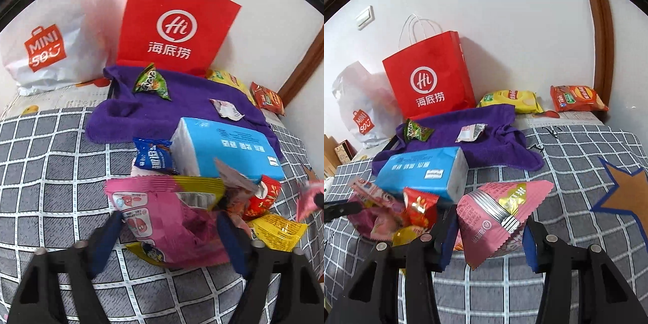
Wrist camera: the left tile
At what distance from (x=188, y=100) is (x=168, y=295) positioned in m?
0.332

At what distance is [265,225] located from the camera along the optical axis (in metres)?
0.144

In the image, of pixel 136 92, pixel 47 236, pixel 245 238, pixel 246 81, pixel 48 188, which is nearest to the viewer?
pixel 245 238

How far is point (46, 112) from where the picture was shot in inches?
7.54

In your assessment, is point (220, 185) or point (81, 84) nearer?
point (220, 185)

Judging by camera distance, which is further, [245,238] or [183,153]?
[183,153]

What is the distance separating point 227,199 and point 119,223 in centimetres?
9.6

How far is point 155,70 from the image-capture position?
249 millimetres

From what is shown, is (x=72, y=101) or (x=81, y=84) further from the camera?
(x=81, y=84)

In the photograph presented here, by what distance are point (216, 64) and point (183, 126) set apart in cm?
40.3

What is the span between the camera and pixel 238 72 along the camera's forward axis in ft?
1.441

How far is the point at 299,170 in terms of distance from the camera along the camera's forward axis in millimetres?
289

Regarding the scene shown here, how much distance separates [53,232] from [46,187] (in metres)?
0.053

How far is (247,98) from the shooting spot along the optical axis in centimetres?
34.7

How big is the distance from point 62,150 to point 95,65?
22.3cm

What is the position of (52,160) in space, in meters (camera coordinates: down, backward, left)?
(-0.004, -0.158, 0.139)

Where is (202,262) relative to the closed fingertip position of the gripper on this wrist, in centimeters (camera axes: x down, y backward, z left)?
(4.1, 2.1, -2.8)

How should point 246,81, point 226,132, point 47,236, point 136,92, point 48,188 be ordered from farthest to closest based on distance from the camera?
point 246,81, point 136,92, point 226,132, point 48,188, point 47,236

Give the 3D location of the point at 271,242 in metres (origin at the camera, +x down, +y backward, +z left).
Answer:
(0.097, -0.134, -0.136)

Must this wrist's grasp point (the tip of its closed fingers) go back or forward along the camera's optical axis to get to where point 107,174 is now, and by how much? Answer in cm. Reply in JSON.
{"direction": "forward", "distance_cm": 4.5}

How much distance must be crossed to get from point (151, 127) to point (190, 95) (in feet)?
0.619

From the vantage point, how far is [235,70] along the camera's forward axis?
1.432 feet

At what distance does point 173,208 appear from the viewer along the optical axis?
0.105m

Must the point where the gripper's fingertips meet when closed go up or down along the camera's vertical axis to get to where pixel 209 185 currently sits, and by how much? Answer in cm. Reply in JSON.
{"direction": "up", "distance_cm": 2.6}

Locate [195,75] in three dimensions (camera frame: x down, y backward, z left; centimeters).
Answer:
(-22.0, -33.9, -8.2)

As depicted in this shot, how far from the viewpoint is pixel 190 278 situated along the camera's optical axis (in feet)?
0.393

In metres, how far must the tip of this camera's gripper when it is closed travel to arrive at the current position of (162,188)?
0.030
